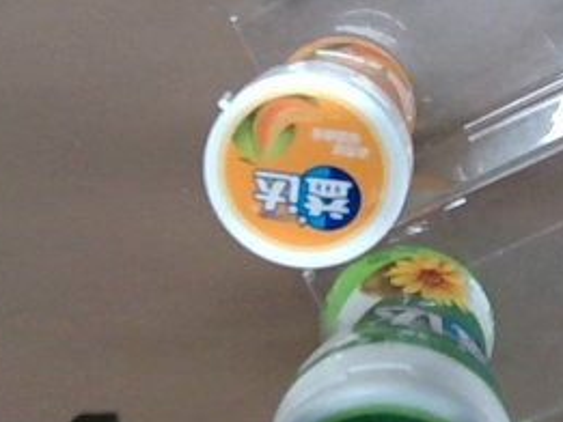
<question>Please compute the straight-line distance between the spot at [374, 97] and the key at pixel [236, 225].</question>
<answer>not found</answer>
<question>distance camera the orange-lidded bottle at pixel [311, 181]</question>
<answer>22.3 cm</answer>
